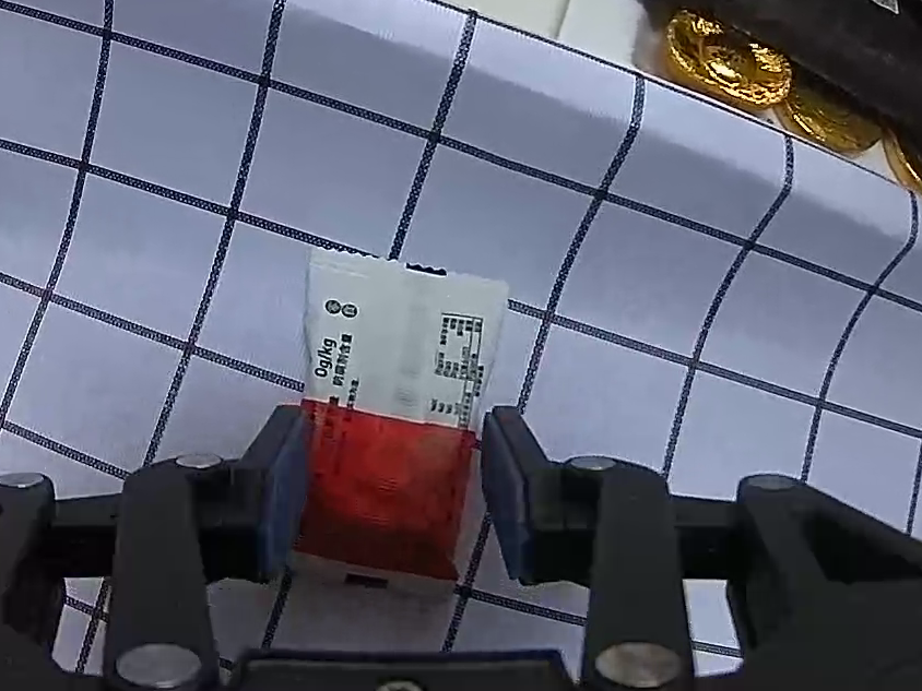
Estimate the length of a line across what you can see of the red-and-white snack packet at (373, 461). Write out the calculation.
Real size ≈ 7.4 cm
Opposite edges: (352, 577), (411, 267)
Size in the image = √((411 − 352)² + (577 − 267)²) = 316 px
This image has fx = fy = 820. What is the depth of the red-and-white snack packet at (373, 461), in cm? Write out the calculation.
Distance = focal length × real size ÷ size in the image = 820 × 7.4 ÷ 316 = 19.2 cm
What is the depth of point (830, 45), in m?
0.201
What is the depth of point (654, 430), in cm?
19.2
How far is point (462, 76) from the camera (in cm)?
17.1
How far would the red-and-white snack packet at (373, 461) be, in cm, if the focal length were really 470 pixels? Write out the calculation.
Distance = focal length × real size ÷ size in the image = 470 × 7.4 ÷ 316 = 11.0 cm
